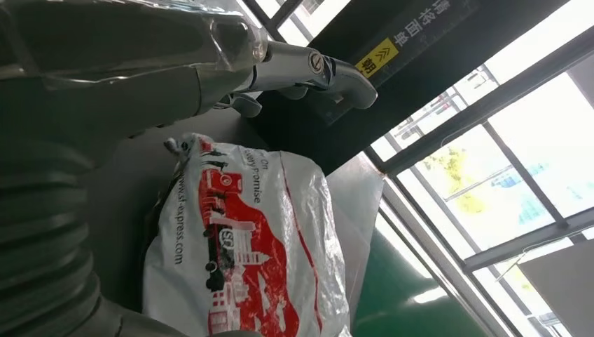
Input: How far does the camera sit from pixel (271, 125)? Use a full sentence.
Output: Pixel (271, 125) sits 38.6 cm from the camera.
